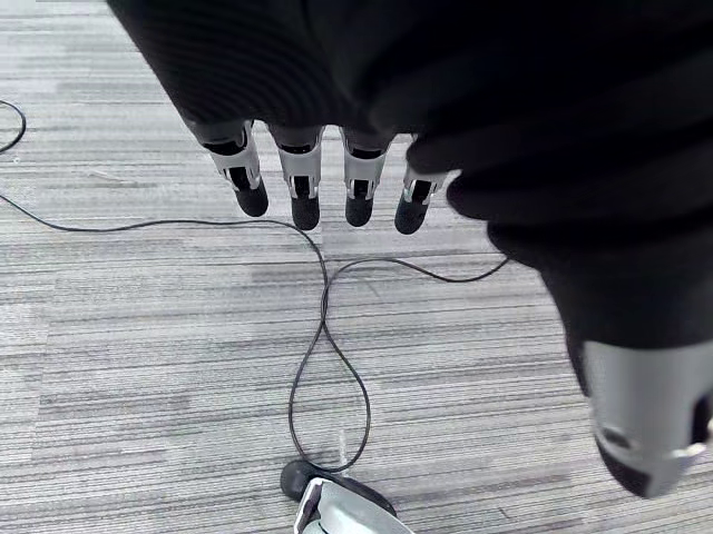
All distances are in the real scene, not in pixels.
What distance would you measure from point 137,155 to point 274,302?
0.439 metres

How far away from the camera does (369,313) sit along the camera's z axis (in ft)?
2.202

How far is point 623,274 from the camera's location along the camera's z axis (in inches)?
2.88

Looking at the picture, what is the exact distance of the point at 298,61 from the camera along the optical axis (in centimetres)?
6.3

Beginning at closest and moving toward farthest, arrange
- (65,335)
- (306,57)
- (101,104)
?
(306,57)
(65,335)
(101,104)

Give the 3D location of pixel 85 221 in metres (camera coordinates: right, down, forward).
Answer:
(-0.538, -0.110, 0.647)

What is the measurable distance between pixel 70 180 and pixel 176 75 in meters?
0.830

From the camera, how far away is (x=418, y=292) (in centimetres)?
70.6

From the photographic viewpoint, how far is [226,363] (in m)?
0.596

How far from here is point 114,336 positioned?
0.583 m

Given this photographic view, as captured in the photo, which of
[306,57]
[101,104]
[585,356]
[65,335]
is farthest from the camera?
[101,104]

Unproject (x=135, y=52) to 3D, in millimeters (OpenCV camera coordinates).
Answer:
(-549, -541, 799)

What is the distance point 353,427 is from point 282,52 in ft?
1.999

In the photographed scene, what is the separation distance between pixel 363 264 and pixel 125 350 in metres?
0.454

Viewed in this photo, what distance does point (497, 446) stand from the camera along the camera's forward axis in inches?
24.46

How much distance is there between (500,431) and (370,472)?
0.257 metres

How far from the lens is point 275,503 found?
531 millimetres

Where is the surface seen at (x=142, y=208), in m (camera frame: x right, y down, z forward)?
(-0.446, -0.140, 0.674)

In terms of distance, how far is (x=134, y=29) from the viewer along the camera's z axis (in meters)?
0.060

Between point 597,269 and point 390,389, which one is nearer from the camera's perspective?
point 597,269

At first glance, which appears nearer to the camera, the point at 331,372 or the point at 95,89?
the point at 331,372

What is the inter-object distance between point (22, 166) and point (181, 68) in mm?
905

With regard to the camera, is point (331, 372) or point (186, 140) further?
point (186, 140)
